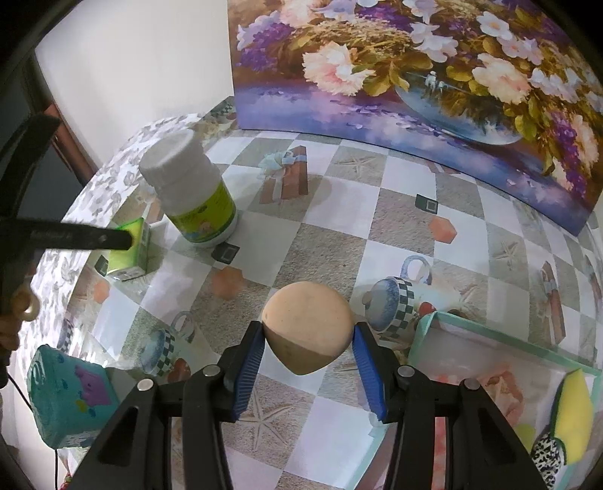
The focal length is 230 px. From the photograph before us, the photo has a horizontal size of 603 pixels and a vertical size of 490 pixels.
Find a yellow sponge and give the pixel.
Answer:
[574, 414]

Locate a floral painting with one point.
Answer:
(414, 68)

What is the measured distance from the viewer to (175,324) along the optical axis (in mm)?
172

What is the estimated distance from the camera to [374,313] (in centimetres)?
16.3

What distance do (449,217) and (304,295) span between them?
0.174m

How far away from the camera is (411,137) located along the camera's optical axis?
22.7 centimetres

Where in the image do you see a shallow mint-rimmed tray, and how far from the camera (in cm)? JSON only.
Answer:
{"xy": [426, 328], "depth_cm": 12.4}

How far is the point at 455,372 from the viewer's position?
0.131 m

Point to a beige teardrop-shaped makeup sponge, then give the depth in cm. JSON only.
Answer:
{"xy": [307, 326], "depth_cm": 11.1}

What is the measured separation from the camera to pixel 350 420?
0.130m

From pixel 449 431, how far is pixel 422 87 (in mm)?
293

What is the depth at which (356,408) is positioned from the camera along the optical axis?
134 mm

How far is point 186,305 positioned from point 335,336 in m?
0.137

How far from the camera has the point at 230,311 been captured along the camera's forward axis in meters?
0.175

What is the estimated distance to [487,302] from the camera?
0.499 feet

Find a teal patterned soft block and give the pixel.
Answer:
[64, 399]

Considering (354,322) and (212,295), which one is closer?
(354,322)

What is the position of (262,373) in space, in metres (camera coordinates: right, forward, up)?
(-0.031, 0.151, -0.077)

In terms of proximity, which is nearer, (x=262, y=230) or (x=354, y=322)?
(x=354, y=322)

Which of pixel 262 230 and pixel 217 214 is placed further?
pixel 262 230

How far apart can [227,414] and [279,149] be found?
0.283 meters

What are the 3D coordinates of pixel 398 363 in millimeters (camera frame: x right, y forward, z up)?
(37, 82, -39)
